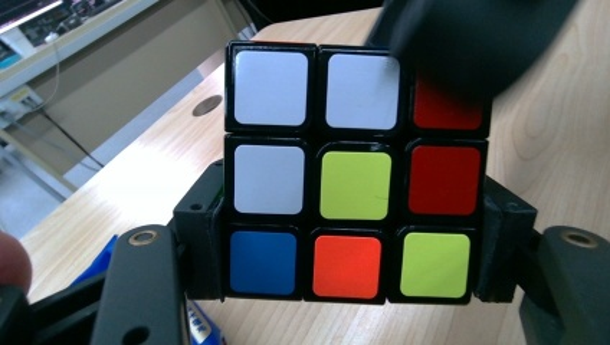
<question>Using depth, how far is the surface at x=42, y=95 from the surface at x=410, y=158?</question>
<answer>Around 1.579 m</answer>
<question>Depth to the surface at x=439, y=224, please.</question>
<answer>Around 0.077 m</answer>
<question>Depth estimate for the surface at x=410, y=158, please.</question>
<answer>Around 0.075 m</answer>
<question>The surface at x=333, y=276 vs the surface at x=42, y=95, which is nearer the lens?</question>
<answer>The surface at x=333, y=276</answer>
